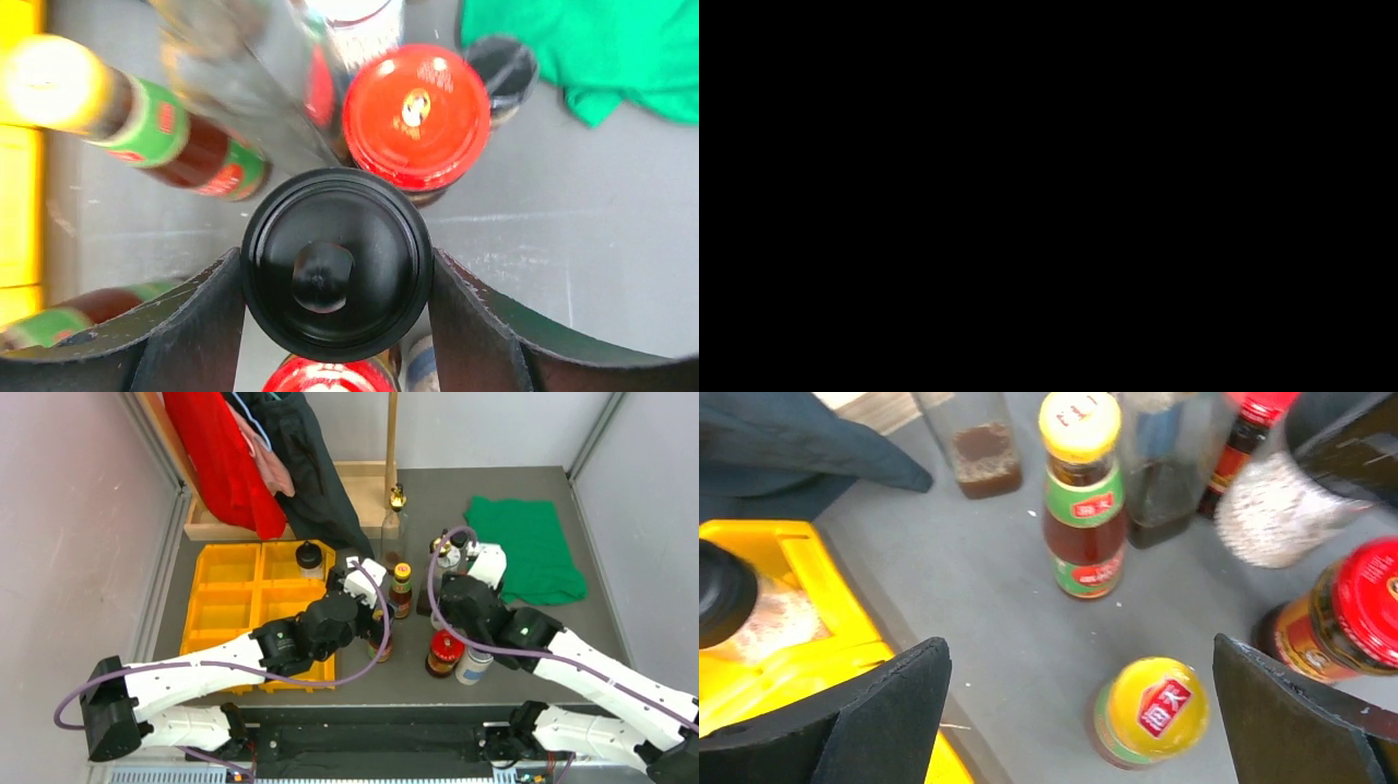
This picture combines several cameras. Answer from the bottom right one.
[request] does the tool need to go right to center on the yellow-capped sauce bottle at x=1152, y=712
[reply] yes
